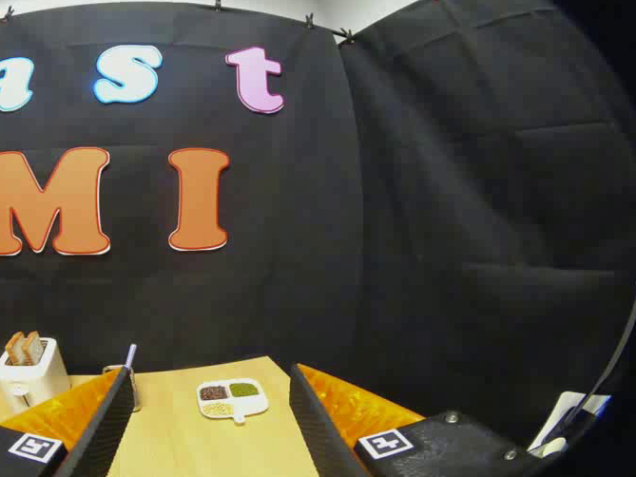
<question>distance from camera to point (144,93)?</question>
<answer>I'd estimate 66.5 cm.</answer>
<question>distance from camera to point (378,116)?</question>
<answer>I'd estimate 99.5 cm.</answer>
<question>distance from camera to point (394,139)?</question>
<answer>I'd estimate 96.5 cm.</answer>
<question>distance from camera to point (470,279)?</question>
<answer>I'd estimate 78.6 cm.</answer>
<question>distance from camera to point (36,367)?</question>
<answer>I'd estimate 34.5 cm.</answer>
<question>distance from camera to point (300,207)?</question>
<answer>I'd estimate 92.5 cm.</answer>
